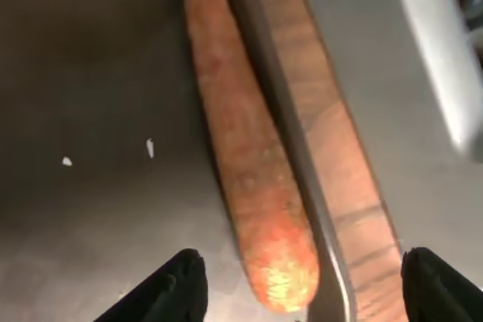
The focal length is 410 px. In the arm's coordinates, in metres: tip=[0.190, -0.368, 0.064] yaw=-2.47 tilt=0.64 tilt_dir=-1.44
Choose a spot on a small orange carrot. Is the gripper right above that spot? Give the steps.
Small orange carrot: at (254, 188)
Spot straight below the gripper: (247, 234)
Offset right in the picture ≈ 0.002 m
Offset up in the picture ≈ 0.015 m
Picture right, in the arm's axes = (cos(yaw), sin(yaw)) = (cos(-2.47), sin(-2.47)) = (-0.783, -0.622)
Picture up, in the arm's axes = (-sin(yaw), cos(yaw)) = (0.622, -0.783)
Move = offset right × picture right + offset up × picture up = 0.002 × (-0.783, -0.622) + 0.015 × (0.622, -0.783) = (0.008, -0.013) m
New position = tip + move = (0.190, -0.368) + (0.008, -0.013) = (0.198, -0.381) m
Length of the move = √(0.008² + (-0.013)²) = 0.015 m
Lined up (within 0.02 m)? 0.015 < 0.02, so yes
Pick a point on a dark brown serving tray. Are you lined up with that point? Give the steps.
Dark brown serving tray: at (43, 86)
Spot straight below the gripper: (247, 234)
Offset right in the picture ≈ -0.067 m
Offset up in the picture ≈ 0.049 m
Picture right, in the arm's axes = (cos(yaw), sin(yaw)) = (cos(-2.47), sin(-2.47)) = (-0.783, -0.622)
Picture up, in the arm's axes = (-sin(yaw), cos(yaw)) = (0.622, -0.783)
Move = offset right × picture right + offset up × picture up = -0.067 × (-0.783, -0.622) + 0.049 × (0.622, -0.783) = (0.083, 0.003) m
New position = tip + move = (0.190, -0.368) + (0.083, 0.003) = (0.273, -0.365) m
Length of the move = √(0.083² + 0.003²) = 0.083 m
Lined up (within 0.02 m)? 0.083 ≥ 0.02, so no
